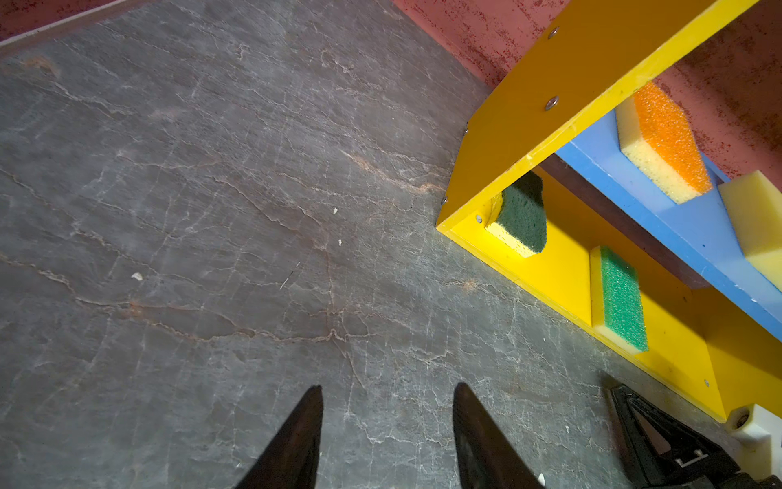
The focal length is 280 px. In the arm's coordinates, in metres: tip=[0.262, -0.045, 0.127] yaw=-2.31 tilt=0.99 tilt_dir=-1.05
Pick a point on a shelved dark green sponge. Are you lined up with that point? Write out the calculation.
Shelved dark green sponge: pixel (517, 221)
Spot straight below the gripper: (310, 394)
Error right in the image ≈ 0.202 m
Error up in the image ≈ 0.158 m
Image right, in the arm's axes = (cos(yaw), sin(yaw)) = (cos(-2.31), sin(-2.31)) = (-0.674, -0.739)
Image up, in the arm's axes = (-sin(yaw), cos(yaw)) = (0.739, -0.674)
Move = error right * image right + error up * image up = 0.202 * (-0.674, -0.739) + 0.158 * (0.739, -0.674) = (-0.019, -0.256) m
New position = tip + move = (0.262, -0.045) + (-0.019, -0.256) = (0.243, -0.301) m
Length of the move = sqrt((-0.019)^2 + (-0.256)^2) = 0.257 m
Lined up (within 0.02 m)? 0.257 >= 0.02, so no
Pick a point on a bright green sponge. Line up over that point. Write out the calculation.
Bright green sponge: pixel (617, 309)
Spot straight below the gripper: (310, 394)
Error right in the image ≈ 0.356 m
Error up in the image ≈ 0.081 m
Image right, in the arm's axes = (cos(yaw), sin(yaw)) = (cos(-2.31), sin(-2.31)) = (-0.674, -0.739)
Image up, in the arm's axes = (-sin(yaw), cos(yaw)) = (0.739, -0.674)
Move = error right * image right + error up * image up = 0.356 * (-0.674, -0.739) + 0.081 * (0.739, -0.674) = (-0.180, -0.318) m
New position = tip + move = (0.262, -0.045) + (-0.180, -0.318) = (0.082, -0.363) m
Length of the move = sqrt((-0.180)^2 + (-0.318)^2) = 0.365 m
Already lined up (within 0.02 m)? 0.365 >= 0.02, so no
